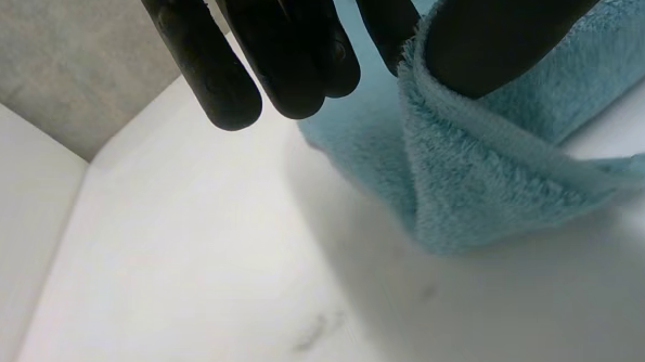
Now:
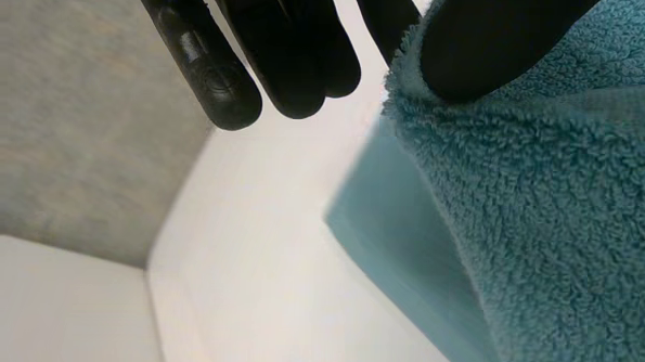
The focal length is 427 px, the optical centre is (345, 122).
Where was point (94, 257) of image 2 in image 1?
[49, 135]
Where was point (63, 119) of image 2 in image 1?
[60, 2]
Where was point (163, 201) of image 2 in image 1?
[127, 108]
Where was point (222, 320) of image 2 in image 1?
[112, 226]
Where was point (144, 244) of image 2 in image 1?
[98, 140]
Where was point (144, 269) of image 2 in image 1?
[89, 162]
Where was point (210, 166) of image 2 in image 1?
[176, 93]
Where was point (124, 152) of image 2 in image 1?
[106, 52]
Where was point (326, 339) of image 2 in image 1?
[164, 270]
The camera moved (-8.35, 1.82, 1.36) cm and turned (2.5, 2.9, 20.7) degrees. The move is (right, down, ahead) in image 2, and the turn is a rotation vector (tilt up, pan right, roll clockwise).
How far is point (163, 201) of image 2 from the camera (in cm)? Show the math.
Same point in image 1: (127, 108)
Lens distortion: small
Without the rotation = (127, 108) rotated by (-2.5, -2.9, -20.7) degrees = (111, 210)
Disparity in x = 111 - 163 = -52 px
Pixels from centre = 111 - 345 = -234 px
Depth = (focal length · move right - pixels from centre · move ahead) / disparity = (427 · (-8.35) - (-234) · 1.36) / (-52) = (-3565.45 - (-318.24)) / (-52) = -3247.21 / (-52) = 62.4 cm
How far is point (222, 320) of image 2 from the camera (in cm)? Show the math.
Same point in image 1: (112, 226)
Lens distortion: small
Without the rotation = (112, 226) rotated by (-2.5, -2.9, -20.7) degrees = (138, 332)
Disparity in x = 138 - 222 = -84 px
Pixels from centre = 138 - 345 = -207 px
Depth = (focal length · move right - pixels from centre · move ahead) / disparity = (427 · (-8.35) - (-207) · 1.36) / (-84) = (-3565.45 - (-281.52)) / (-84) = -3283.93 / (-84) = 39.1 cm
